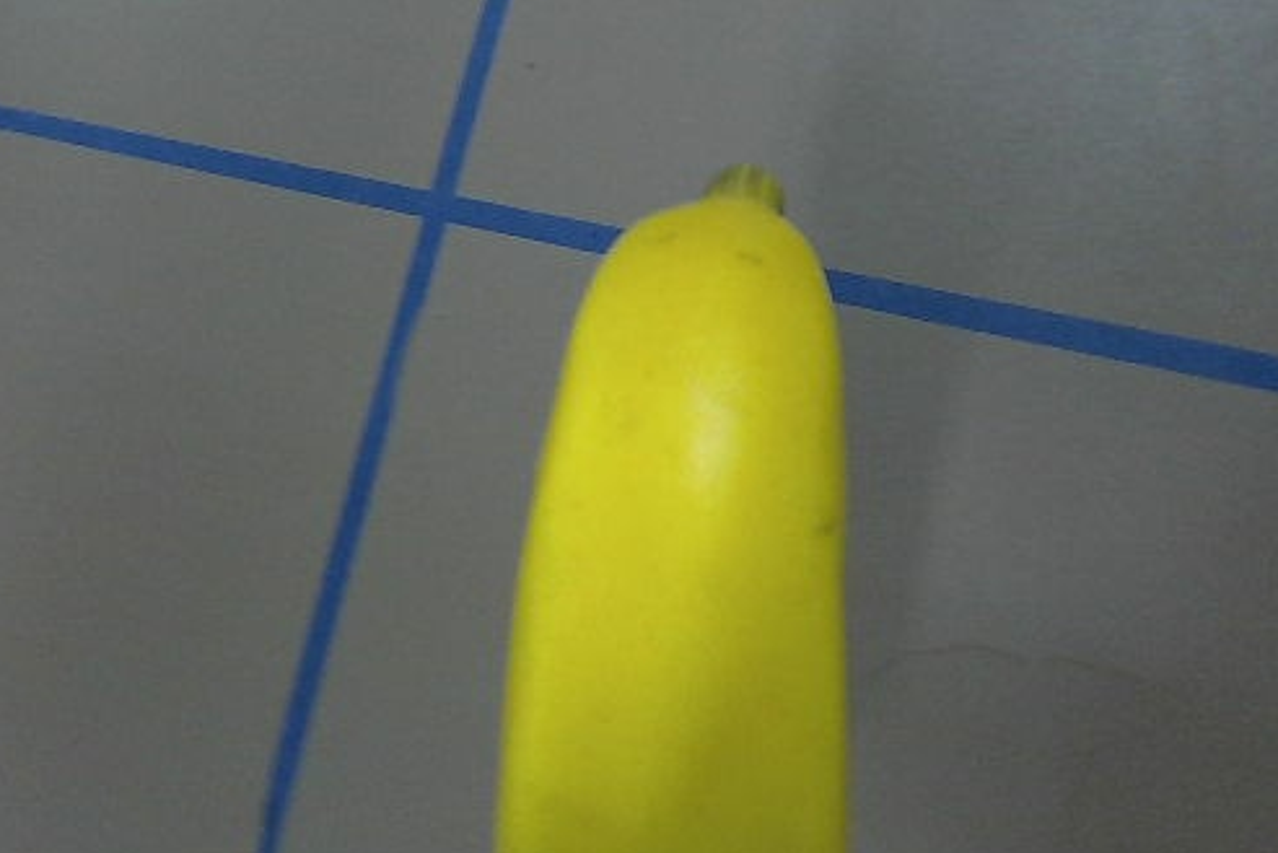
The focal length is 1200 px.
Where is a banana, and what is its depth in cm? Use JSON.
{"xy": [672, 773], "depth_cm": 11.3}
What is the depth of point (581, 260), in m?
0.407
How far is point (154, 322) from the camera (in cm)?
46.5
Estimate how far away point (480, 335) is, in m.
0.414
